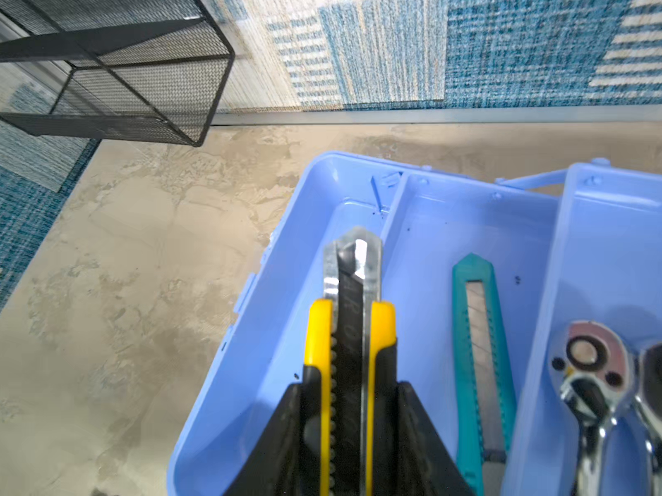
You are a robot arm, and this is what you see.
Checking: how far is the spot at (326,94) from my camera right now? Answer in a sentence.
In camera coordinates, the spot at (326,94) has a depth of 37.7 cm.

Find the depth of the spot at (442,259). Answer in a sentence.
The spot at (442,259) sits 18.4 cm from the camera.

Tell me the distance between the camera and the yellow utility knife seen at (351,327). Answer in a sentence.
From the viewpoint of this photo, the yellow utility knife seen at (351,327) is 9.5 cm away.

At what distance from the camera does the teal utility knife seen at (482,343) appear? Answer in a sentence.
Seen from the camera, the teal utility knife seen at (482,343) lies at a depth of 15.2 cm.

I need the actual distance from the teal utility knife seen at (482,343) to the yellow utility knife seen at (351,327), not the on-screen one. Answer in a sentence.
The estimated distance from the yellow utility knife seen at (351,327) to the teal utility knife seen at (482,343) is 10.1 cm.

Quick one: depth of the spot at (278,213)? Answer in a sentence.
In this image, the depth of the spot at (278,213) is roughly 34.1 cm.

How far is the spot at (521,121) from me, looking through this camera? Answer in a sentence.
The camera is separated from the spot at (521,121) by 29.3 cm.

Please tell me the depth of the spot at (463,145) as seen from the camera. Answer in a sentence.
The estimated depth of the spot at (463,145) from the camera is 29.0 cm.

